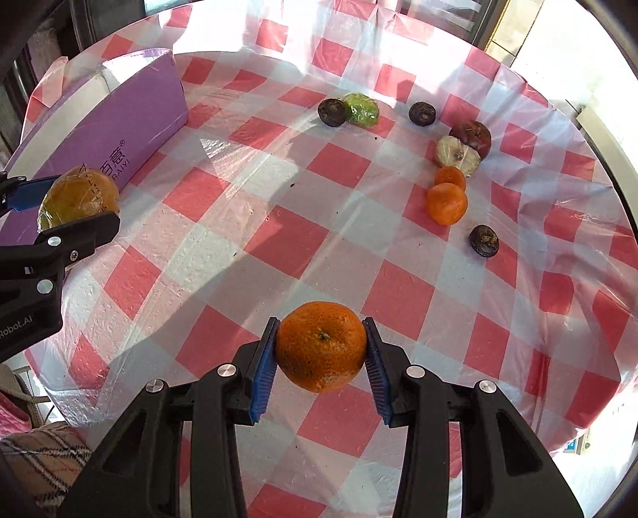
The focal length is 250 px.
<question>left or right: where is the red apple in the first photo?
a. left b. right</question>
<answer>b.</answer>
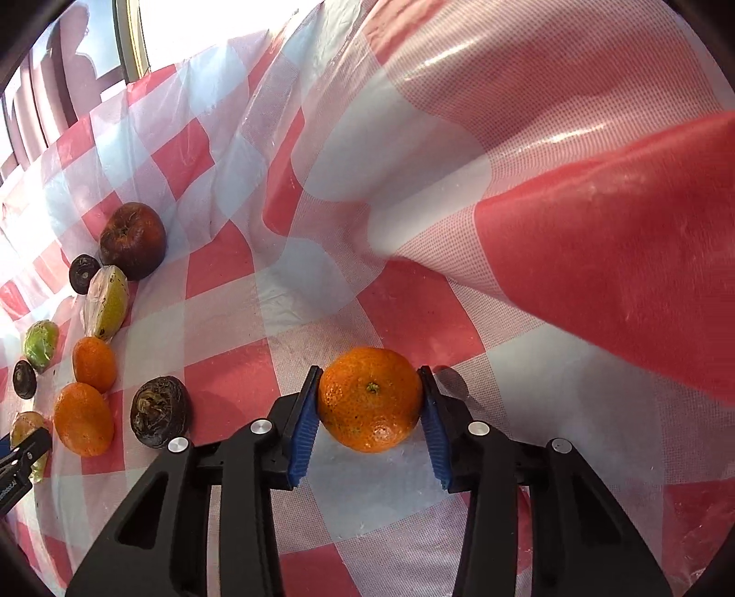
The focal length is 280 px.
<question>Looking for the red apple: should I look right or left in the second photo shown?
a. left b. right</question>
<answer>a.</answer>
